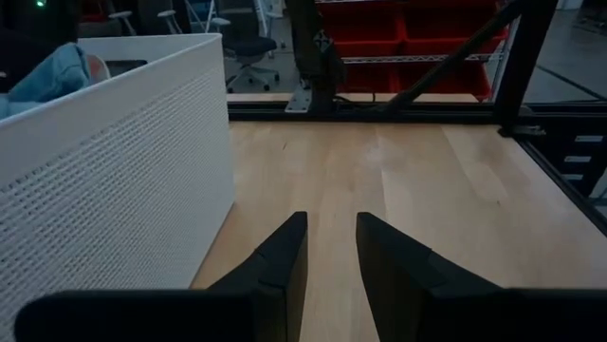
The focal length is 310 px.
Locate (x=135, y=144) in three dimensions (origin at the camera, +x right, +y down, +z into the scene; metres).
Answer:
(-0.118, -0.021, 0.211)

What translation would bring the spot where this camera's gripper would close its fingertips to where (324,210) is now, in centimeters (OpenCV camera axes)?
(1.6, 2.9, 30.6)

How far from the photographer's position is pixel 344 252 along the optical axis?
352mm

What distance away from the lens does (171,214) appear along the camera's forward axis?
0.860 ft

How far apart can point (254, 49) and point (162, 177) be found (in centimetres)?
278.5

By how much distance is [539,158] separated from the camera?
0.500m

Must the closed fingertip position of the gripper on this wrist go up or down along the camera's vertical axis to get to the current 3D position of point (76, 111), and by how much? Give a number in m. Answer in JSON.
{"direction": "up", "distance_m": 0.053}

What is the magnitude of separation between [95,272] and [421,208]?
0.361 metres

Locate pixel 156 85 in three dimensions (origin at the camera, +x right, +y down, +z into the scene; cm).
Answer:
(-11.2, -6.7, 23.0)

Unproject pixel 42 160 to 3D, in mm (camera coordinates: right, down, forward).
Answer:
(-127, -7, 147)

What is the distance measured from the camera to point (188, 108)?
27.7 centimetres

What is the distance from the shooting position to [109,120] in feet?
0.611

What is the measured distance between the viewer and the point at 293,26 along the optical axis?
55.8cm

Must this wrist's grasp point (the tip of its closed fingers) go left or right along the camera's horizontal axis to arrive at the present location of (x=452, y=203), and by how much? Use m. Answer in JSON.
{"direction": "right", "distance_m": 0.189}

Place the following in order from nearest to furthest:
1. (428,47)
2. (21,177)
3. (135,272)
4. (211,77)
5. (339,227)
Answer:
(21,177), (135,272), (211,77), (339,227), (428,47)

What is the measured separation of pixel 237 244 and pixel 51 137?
24.6 cm

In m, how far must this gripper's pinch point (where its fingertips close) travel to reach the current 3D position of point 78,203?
0.149

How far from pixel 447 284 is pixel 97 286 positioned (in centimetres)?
20.6

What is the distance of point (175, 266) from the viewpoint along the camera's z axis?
272mm

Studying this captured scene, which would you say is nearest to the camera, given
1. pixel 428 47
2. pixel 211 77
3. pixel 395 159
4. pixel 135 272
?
pixel 135 272

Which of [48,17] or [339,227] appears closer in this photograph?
[48,17]

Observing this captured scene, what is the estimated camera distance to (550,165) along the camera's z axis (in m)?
0.480

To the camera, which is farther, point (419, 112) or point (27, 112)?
point (419, 112)

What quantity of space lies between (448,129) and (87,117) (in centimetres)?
59.2

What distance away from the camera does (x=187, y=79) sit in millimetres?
272
